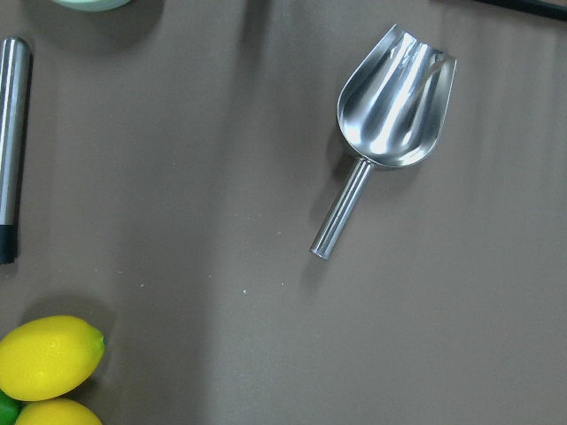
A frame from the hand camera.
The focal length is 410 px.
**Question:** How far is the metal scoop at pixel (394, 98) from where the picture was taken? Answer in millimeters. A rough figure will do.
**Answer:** 389

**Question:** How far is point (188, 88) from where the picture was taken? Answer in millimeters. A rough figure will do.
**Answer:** 398

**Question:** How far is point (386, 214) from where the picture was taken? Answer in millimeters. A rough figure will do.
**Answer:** 408

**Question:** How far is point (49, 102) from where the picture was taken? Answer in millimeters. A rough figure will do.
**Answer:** 391

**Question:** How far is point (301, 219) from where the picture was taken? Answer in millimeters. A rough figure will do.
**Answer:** 403

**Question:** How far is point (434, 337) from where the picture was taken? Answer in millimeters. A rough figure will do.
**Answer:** 410

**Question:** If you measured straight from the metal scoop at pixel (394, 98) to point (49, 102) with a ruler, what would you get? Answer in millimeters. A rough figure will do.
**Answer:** 330

